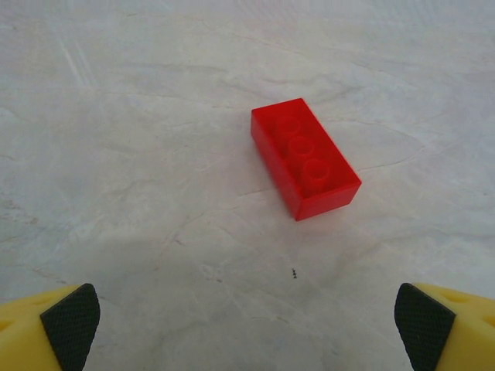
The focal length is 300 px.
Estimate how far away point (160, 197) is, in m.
0.163
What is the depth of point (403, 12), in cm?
27.5
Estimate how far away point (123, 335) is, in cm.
12.5
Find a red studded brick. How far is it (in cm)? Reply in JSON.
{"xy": [305, 158], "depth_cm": 14.6}
